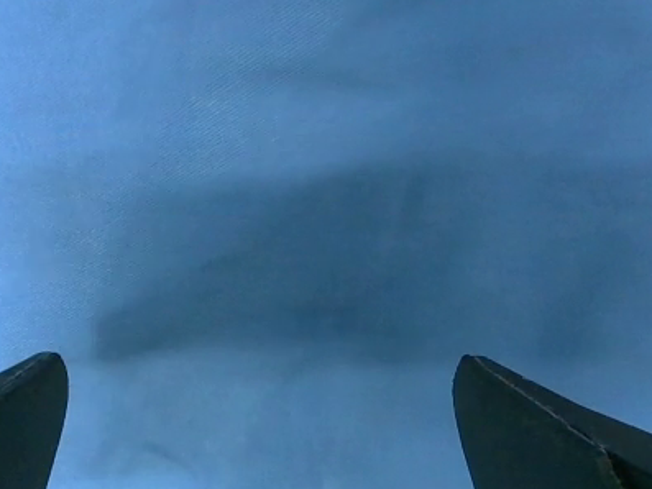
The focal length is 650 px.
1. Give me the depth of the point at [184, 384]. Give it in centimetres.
17.5 centimetres.
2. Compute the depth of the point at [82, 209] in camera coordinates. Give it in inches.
6.1 inches.
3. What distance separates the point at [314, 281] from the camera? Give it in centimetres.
16.6 centimetres.
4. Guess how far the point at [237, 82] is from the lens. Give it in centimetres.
14.7 centimetres.
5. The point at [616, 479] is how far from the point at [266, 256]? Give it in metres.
0.099 metres.
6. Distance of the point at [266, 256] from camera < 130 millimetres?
No.
